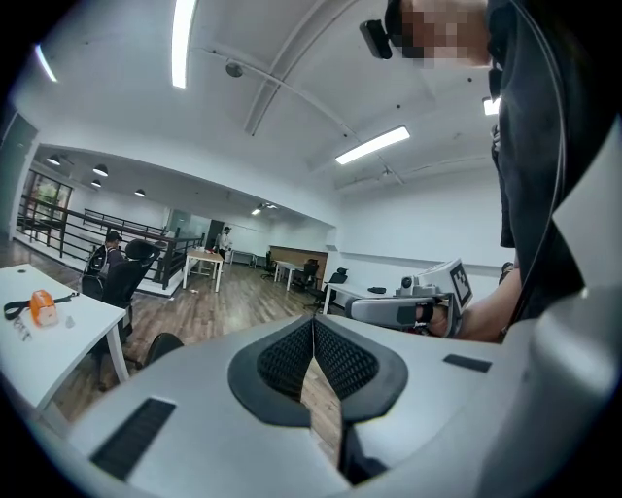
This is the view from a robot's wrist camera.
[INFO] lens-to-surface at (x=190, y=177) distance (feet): 6.8
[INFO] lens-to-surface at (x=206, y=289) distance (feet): 9.2
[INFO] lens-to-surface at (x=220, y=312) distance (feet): 6.7
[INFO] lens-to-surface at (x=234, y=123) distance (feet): 7.4
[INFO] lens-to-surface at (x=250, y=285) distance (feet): 13.4
